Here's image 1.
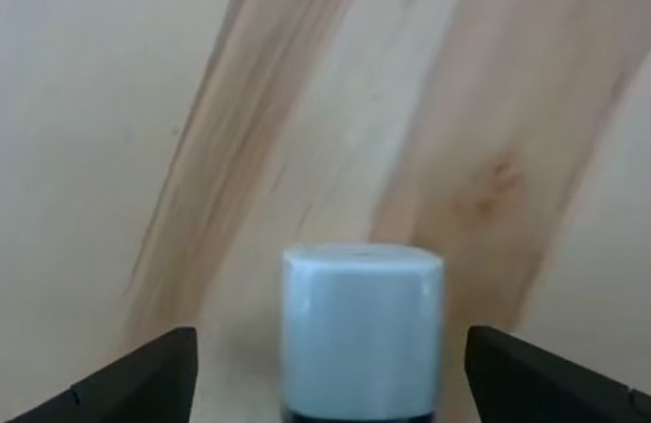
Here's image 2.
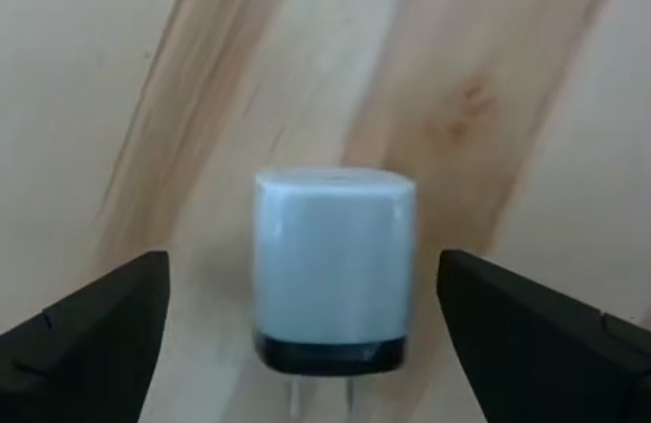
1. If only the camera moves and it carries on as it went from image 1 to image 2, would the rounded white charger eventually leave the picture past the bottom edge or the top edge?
The top edge
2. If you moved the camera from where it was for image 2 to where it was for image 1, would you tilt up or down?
Up
